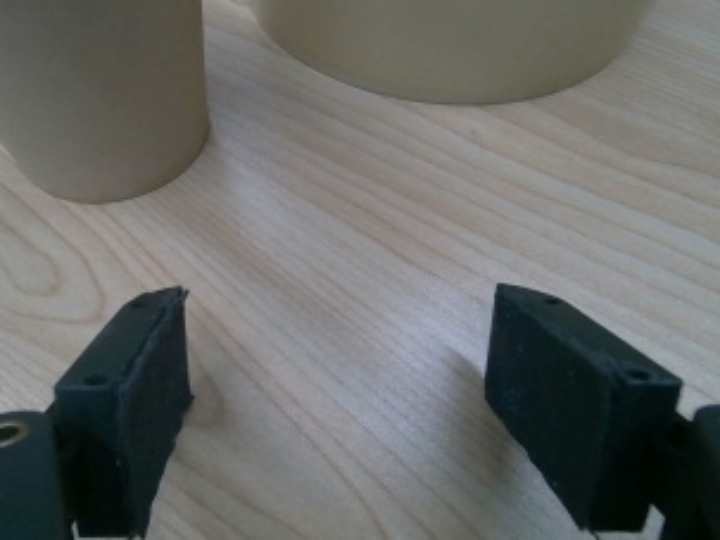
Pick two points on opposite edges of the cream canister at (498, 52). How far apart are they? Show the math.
Real size ≈ 9.9 cm
Edges: (288, 52), (619, 52)
Apparent size = 619 - 288 = 331 px
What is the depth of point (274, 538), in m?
0.092
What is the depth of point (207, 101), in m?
0.150
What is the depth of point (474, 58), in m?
0.136
